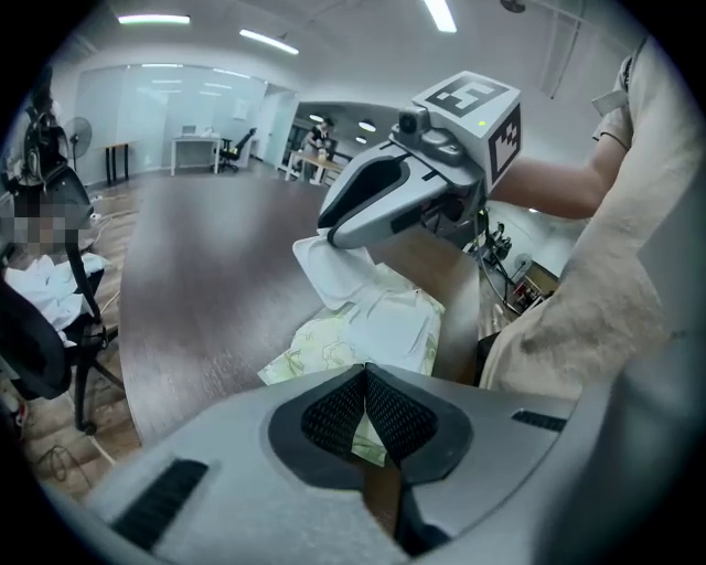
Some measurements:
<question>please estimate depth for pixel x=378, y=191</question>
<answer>Pixel x=378, y=191 sits about 6.4 in away.</answer>
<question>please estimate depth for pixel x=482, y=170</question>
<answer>Pixel x=482, y=170 sits about 3.5 in away.</answer>
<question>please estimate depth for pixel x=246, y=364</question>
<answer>Pixel x=246, y=364 sits about 4.5 in away.</answer>
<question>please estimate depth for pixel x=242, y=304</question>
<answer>Pixel x=242, y=304 sits about 6.0 in away.</answer>
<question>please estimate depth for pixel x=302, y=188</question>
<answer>Pixel x=302, y=188 sits about 22.1 in away.</answer>
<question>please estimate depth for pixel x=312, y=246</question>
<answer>Pixel x=312, y=246 sits about 5.2 in away.</answer>
